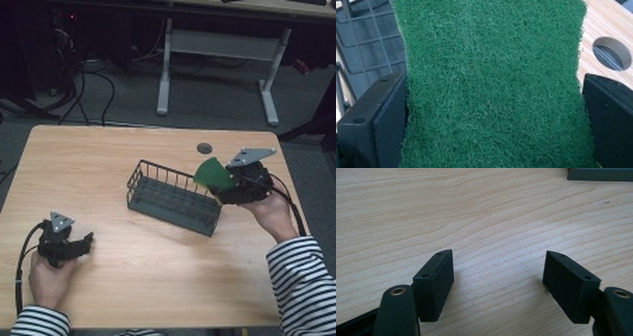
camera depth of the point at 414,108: 9 cm
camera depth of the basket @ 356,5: 28 cm
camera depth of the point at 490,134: 8 cm
